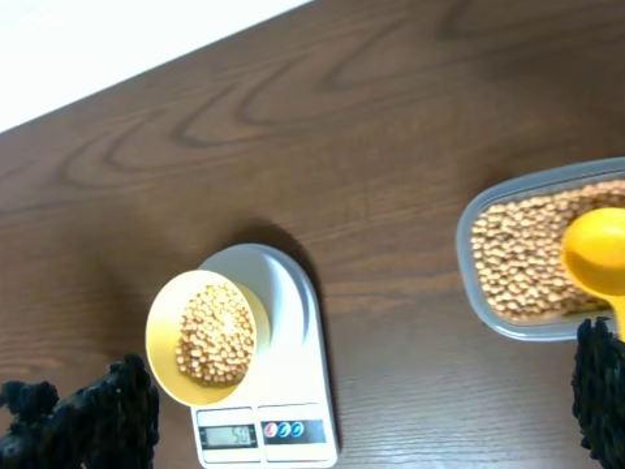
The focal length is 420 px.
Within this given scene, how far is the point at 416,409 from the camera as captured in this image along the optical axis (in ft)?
1.253

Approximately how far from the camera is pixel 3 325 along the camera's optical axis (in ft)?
1.996

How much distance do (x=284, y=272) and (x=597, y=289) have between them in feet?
0.853

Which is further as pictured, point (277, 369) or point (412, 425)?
point (277, 369)

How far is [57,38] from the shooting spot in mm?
484

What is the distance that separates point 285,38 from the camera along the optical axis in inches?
19.16

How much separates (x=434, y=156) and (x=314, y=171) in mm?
126

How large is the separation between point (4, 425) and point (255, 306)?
0.442m

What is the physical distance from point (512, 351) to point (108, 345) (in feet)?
1.498

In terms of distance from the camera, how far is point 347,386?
1.346ft

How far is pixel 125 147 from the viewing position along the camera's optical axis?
0.561m

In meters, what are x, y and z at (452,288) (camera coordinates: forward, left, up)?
(0.382, -0.130, -0.050)

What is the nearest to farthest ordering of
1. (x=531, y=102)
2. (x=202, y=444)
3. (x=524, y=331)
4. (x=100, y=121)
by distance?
1. (x=524, y=331)
2. (x=531, y=102)
3. (x=202, y=444)
4. (x=100, y=121)

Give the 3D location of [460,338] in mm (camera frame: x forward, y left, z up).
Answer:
(374, -135, -94)

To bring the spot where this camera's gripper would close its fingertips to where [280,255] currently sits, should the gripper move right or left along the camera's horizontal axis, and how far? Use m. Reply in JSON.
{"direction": "left", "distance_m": 0.039}

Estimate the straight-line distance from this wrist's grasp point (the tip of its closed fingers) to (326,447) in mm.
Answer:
342

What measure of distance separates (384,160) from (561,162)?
163mm

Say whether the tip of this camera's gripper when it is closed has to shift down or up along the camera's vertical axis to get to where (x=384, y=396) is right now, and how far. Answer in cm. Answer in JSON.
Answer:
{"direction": "down", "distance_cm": 11.9}

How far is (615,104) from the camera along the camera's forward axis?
0.346 m

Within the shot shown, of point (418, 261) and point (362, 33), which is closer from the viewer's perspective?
point (418, 261)

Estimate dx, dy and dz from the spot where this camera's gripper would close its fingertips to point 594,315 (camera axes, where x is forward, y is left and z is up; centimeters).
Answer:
(19.0, -19.4, -2.4)

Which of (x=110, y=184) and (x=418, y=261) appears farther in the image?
(x=110, y=184)

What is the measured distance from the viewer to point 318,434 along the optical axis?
0.397m

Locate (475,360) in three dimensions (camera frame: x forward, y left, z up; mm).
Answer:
(366, -147, -113)

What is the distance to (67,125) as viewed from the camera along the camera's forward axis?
0.609m

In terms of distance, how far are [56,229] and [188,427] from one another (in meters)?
0.321

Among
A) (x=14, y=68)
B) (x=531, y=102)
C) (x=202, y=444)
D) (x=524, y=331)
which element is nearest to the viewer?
(x=524, y=331)
